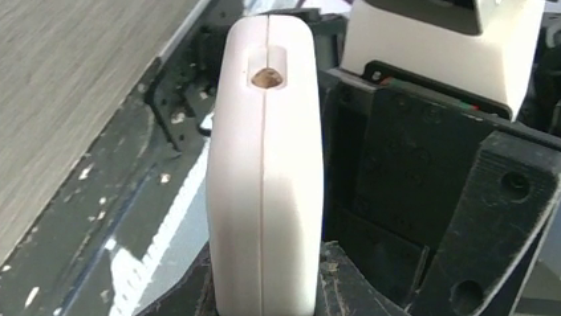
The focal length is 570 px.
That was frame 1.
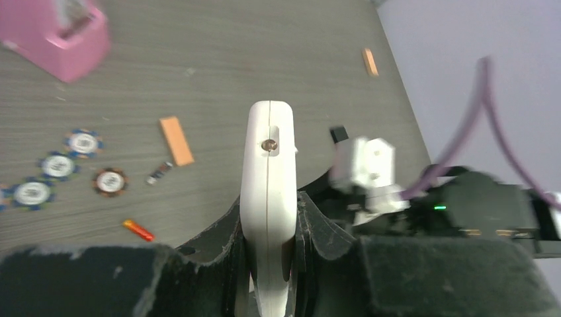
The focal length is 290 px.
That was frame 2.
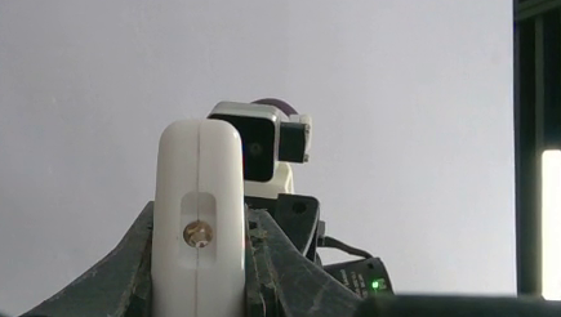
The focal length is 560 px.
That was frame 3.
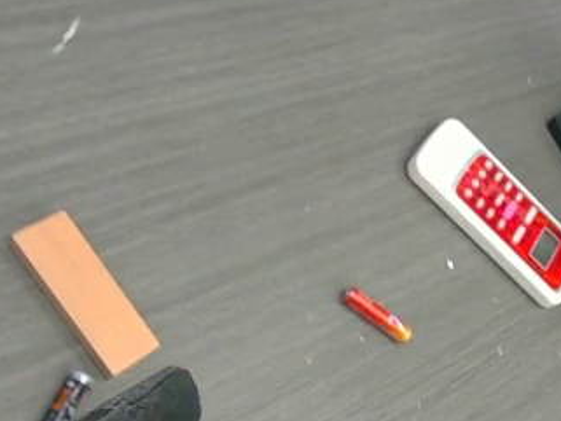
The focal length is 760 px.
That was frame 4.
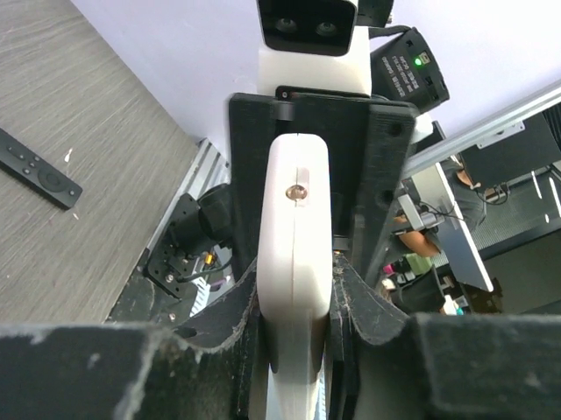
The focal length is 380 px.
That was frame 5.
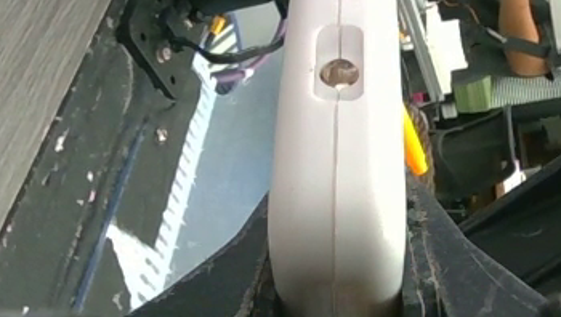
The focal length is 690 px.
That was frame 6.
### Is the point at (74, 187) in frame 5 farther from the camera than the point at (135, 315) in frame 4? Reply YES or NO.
YES

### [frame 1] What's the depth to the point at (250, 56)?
9.4 centimeters

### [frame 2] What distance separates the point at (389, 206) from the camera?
22.3 centimeters

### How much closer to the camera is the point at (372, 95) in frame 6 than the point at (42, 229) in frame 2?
23.9 centimeters

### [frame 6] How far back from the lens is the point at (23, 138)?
36.0 centimeters

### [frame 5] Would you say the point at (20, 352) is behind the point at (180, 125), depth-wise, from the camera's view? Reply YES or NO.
NO

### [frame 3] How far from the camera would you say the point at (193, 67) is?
86.3 centimeters

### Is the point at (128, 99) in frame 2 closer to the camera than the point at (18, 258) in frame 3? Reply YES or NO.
YES

